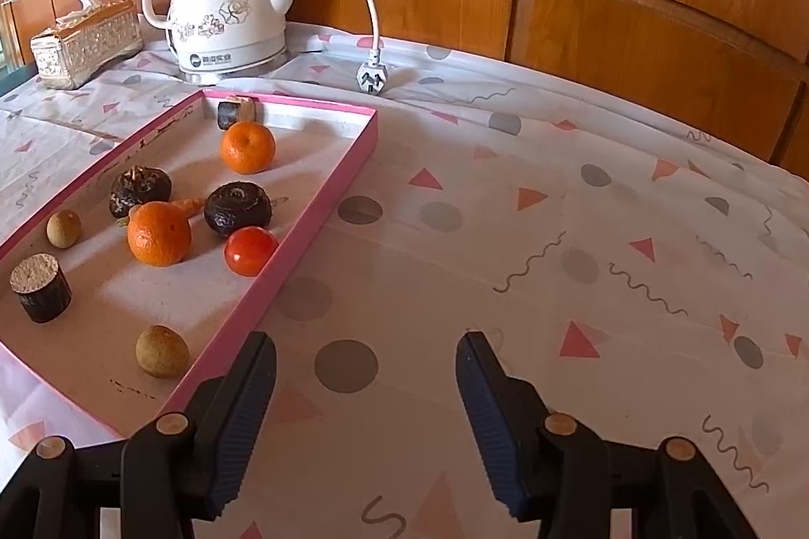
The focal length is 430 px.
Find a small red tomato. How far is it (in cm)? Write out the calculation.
Position in the image: (248, 250)
Endpoints: (233, 271), (262, 229)
Size in pixels = √((262 - 233)² + (271 - 229)²) = 51 px
Actual size ≈ 2.9 cm
Depth = focal length · actual size / size in pixels = 430 · 2.9 / 51 = 24.5 cm
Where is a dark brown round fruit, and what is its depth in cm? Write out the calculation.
Position in the image: (240, 203)
Endpoints: (204, 216), (269, 199)
Size in pixels = √((269 - 204)² + (216 - 199)²) = 67 px
Actual size ≈ 4.2 cm
Depth = focal length · actual size / size in pixels = 430 · 4.2 / 67 = 27.0 cm
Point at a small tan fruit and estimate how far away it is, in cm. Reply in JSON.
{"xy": [162, 355], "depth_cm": 17.3}
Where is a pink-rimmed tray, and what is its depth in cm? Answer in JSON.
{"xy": [81, 351], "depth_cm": 19.2}
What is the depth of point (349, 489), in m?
0.15
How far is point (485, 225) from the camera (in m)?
0.29
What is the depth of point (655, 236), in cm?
28.7
